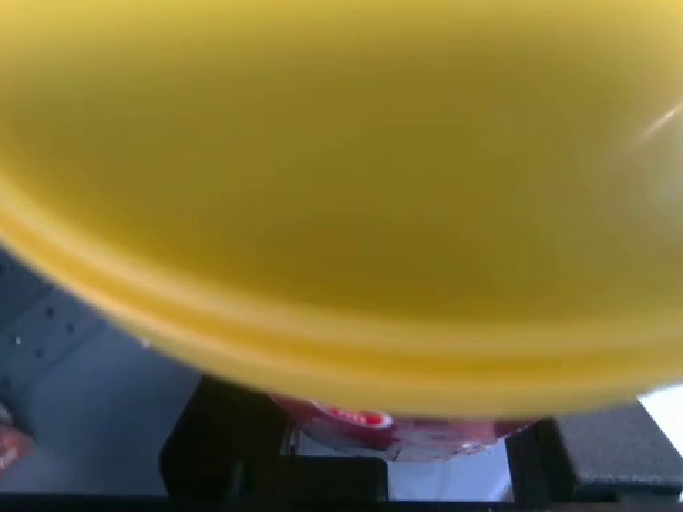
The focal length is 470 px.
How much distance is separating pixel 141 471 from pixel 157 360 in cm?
7.3

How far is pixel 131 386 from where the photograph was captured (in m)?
0.33

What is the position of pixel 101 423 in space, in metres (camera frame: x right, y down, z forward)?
(-0.156, 0.110, 0.315)

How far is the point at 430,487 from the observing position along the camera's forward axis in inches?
10.49

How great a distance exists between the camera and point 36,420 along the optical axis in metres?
0.32

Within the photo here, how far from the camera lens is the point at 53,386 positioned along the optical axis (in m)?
0.33

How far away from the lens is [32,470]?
0.30 meters

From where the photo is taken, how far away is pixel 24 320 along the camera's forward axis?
0.31 metres

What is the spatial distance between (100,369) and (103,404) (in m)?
0.03

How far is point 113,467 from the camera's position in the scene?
0.30m

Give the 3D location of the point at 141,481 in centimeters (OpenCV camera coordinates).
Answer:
(-12.1, 13.7, 29.0)

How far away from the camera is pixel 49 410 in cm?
32.4

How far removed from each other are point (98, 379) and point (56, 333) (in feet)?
0.14

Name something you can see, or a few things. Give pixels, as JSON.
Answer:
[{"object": "yellow lid", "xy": [357, 185]}]
